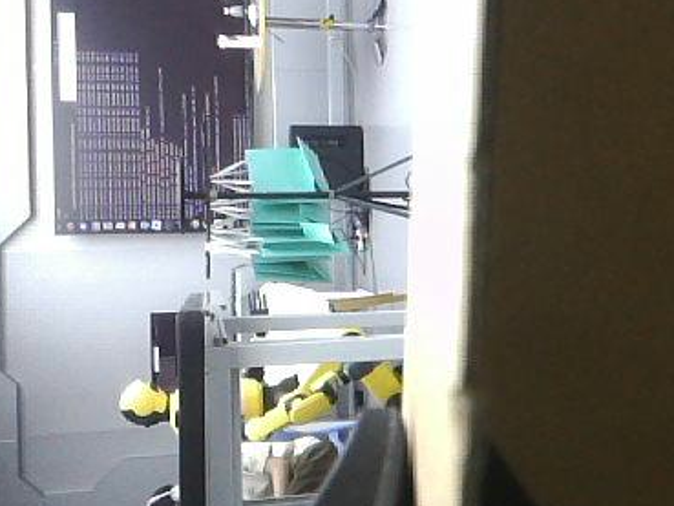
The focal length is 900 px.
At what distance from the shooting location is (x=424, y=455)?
9.9cm

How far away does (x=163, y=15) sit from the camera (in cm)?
621.2

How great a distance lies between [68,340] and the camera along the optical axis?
6208mm

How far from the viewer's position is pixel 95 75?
20.091 ft

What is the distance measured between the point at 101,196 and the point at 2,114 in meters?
0.796

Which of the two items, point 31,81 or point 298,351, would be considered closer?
point 298,351

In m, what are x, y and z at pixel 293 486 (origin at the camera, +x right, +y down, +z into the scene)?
(-0.218, 1.187, 4.648)

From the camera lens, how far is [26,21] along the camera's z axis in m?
6.063

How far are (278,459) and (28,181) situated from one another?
2.711 metres

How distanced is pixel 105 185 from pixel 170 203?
0.434 m

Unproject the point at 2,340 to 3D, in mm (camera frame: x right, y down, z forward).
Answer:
(-2162, 569, 6136)

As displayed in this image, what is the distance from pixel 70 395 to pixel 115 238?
108.7 centimetres

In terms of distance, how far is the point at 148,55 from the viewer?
20.347ft

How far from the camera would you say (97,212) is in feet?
20.169

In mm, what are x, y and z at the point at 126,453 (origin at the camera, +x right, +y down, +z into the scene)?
(-1415, 1366, 6333)

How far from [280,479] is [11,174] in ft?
9.357

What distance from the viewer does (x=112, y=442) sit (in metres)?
6.307

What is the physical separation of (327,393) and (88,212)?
2.507m

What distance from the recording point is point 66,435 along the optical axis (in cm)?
625.1
